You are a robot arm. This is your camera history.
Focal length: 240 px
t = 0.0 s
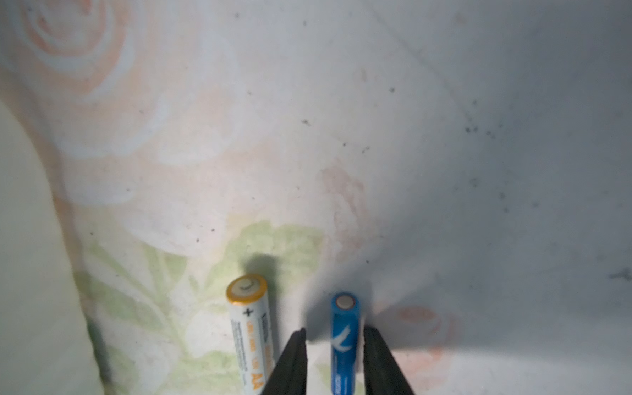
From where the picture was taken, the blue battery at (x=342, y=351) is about 85mm away.
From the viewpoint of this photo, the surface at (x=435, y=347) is 89mm away.
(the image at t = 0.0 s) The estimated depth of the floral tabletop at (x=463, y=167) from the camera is 67mm.
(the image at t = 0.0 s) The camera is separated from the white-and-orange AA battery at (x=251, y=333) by 88mm.
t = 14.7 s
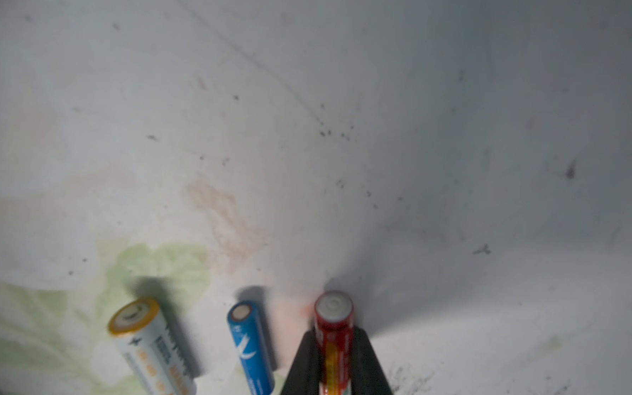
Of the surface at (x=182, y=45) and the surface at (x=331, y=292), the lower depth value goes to the surface at (x=182, y=45).
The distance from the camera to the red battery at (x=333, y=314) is 80mm.
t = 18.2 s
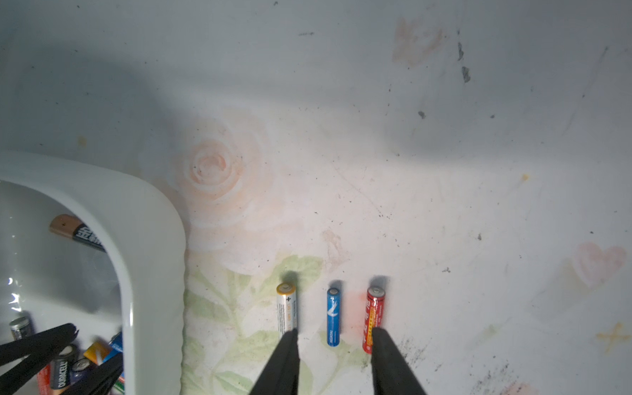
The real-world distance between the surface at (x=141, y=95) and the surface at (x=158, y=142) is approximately 29mm.
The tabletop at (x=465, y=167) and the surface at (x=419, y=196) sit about 35mm from each other.
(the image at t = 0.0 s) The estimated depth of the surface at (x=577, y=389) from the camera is 83mm.
